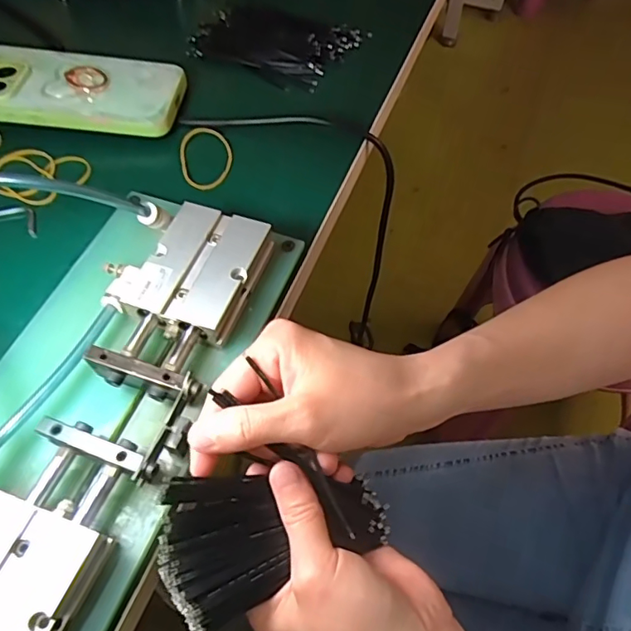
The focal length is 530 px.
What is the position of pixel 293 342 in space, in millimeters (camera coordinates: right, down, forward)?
(-10, 13, 247)

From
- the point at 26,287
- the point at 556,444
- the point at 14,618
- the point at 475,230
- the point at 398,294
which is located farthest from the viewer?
the point at 475,230

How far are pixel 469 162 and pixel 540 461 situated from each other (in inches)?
43.05

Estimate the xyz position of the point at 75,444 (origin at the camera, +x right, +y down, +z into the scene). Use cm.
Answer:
(-10.8, 5.8, 24.0)

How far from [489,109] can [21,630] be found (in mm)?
1553

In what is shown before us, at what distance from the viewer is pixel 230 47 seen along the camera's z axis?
17.37 inches

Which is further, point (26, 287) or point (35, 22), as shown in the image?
point (35, 22)

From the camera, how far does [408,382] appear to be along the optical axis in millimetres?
245

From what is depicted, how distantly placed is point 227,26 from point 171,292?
27.9cm

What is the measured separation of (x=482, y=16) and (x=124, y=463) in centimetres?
196.7

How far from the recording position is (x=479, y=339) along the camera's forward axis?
10.60 inches

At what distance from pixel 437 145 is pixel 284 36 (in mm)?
1019

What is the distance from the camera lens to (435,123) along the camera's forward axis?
1.388m

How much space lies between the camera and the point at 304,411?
226mm

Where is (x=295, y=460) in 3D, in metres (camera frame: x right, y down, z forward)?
(-0.009, 0.068, 0.244)

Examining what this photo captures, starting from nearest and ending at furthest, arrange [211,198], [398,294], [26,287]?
[26,287]
[211,198]
[398,294]

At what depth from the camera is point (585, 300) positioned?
30.2 cm

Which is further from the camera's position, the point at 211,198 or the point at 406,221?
the point at 406,221

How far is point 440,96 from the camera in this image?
1.399 meters

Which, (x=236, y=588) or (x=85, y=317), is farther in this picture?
(x=85, y=317)

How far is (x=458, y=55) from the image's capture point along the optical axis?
1.464 metres

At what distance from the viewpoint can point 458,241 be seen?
4.219 feet

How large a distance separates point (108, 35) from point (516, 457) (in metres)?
0.514
